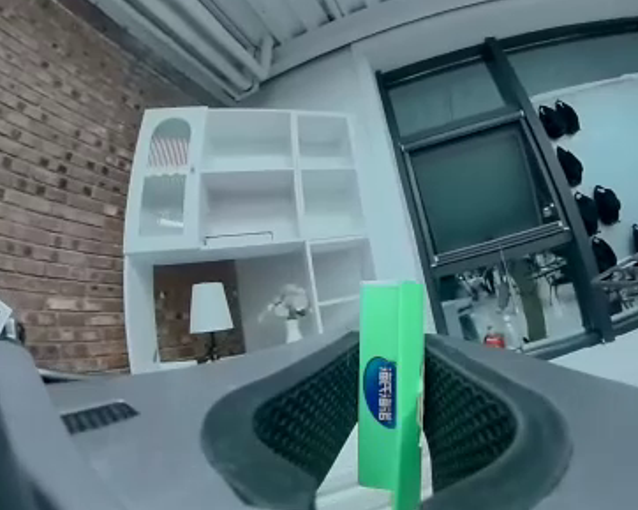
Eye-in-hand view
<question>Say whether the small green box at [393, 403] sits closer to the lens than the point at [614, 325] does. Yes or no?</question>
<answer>yes</answer>
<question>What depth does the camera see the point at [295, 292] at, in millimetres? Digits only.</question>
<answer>1200</answer>
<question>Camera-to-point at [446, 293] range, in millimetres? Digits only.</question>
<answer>1514</answer>
